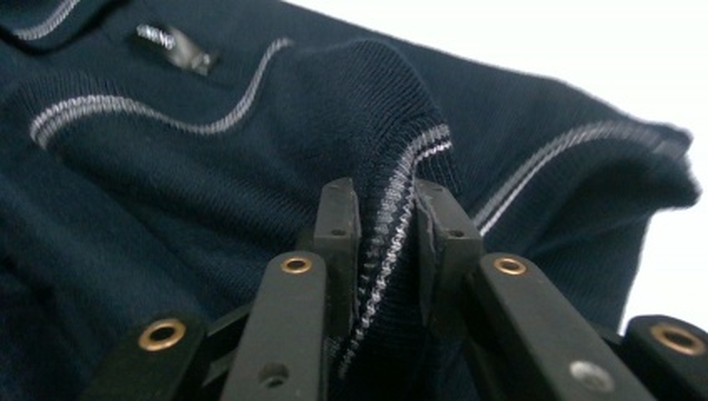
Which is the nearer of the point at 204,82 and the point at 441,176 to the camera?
the point at 441,176

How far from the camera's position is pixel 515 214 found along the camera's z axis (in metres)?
0.105

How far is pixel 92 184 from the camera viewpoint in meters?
0.153

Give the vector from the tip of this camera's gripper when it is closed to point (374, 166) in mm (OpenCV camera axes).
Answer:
(-3, -16, -13)

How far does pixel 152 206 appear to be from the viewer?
14.2 centimetres

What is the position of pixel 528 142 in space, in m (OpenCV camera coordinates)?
(0.058, -0.019, 0.120)

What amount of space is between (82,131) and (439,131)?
14.6cm

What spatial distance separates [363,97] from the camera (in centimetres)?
12.0

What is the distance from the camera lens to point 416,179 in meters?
0.099

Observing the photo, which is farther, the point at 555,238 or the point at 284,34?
the point at 284,34

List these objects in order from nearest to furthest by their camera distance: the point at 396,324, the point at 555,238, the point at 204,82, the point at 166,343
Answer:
1. the point at 166,343
2. the point at 396,324
3. the point at 555,238
4. the point at 204,82

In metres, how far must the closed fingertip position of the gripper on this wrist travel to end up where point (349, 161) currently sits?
0.021

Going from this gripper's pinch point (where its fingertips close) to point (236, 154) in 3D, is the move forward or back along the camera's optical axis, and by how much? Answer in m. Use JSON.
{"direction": "forward", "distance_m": 0.040}

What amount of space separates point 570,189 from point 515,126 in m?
0.037

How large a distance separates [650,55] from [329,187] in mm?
244

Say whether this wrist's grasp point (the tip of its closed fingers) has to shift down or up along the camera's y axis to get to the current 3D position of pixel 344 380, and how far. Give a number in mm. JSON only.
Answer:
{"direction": "down", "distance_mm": 39}

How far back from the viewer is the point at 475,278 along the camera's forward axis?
71 mm

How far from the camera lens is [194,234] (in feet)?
0.437

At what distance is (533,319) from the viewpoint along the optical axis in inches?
2.27

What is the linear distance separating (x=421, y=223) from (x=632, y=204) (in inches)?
2.77

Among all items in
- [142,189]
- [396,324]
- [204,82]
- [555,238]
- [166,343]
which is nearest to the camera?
[166,343]

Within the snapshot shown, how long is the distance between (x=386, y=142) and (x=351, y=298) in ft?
0.145

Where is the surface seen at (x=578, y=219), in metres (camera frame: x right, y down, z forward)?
(0.069, 0.006, 0.110)

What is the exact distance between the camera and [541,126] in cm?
12.3

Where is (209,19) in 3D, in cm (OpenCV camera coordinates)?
(-8.4, -10.5, 21.0)

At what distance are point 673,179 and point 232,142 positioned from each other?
154 millimetres
